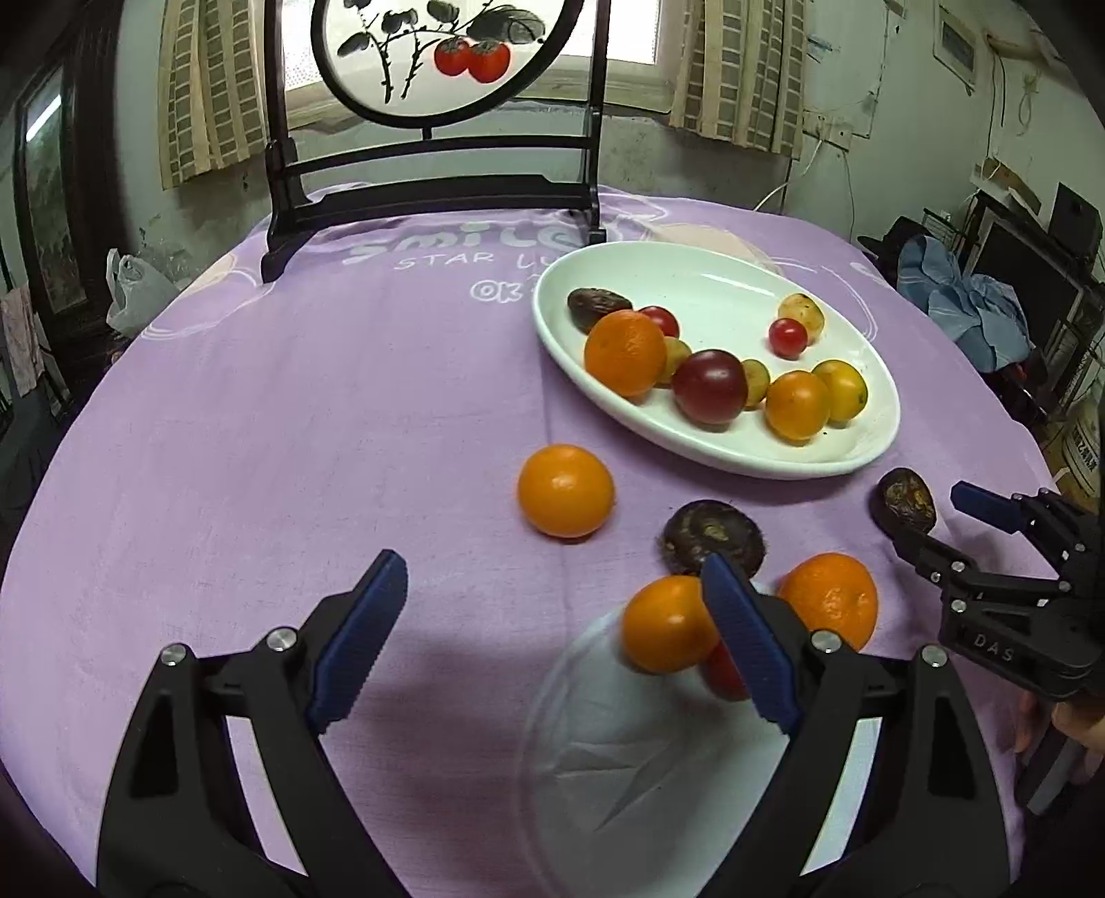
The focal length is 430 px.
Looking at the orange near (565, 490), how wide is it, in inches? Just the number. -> 1.5
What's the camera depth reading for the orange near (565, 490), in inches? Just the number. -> 6.2
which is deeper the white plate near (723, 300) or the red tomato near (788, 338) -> white plate
